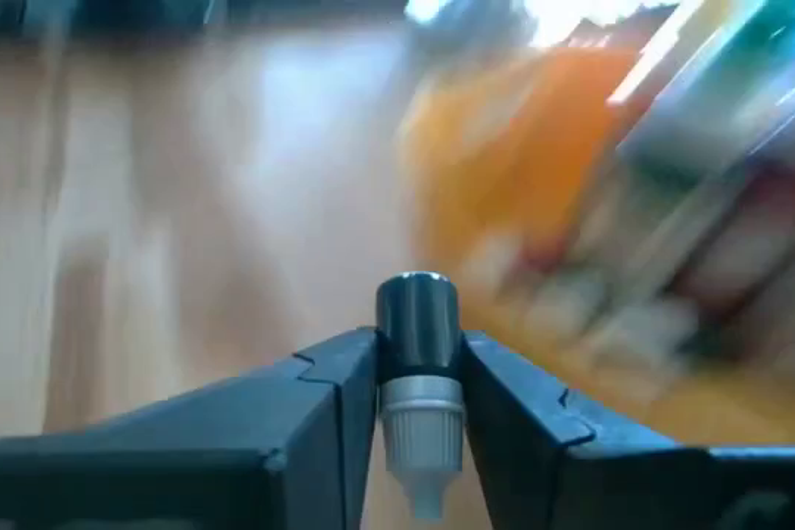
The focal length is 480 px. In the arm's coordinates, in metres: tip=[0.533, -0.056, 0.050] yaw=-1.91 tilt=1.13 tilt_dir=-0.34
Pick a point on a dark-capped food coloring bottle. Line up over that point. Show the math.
Dark-capped food coloring bottle: pixel (418, 386)
Where the gripper would land: (422, 348)
Gap right in the picture: about -0.003 m
Gap up in the picture: about -0.017 m
Picture right, in the arm's axes = (cos(yaw), sin(yaw)) = (cos(-1.91), sin(-1.91)) = (-0.333, -0.943)
Picture up, in the arm's axes = (-sin(yaw), cos(yaw)) = (0.943, -0.333)
Move = gap right * picture right + gap up * picture up = -0.003 * (-0.333, -0.943) + (-0.017) * (0.943, -0.333) = (-0.015, 0.008) m
New position = tip + move = (0.533, -0.056) + (-0.015, 0.008) = (0.518, -0.048) m
Length of the move = sqrt((-0.015)^2 + 0.008^2) = 0.017 m
Already lined up (within 0.02 m)? 0.017 < 0.02, so yes
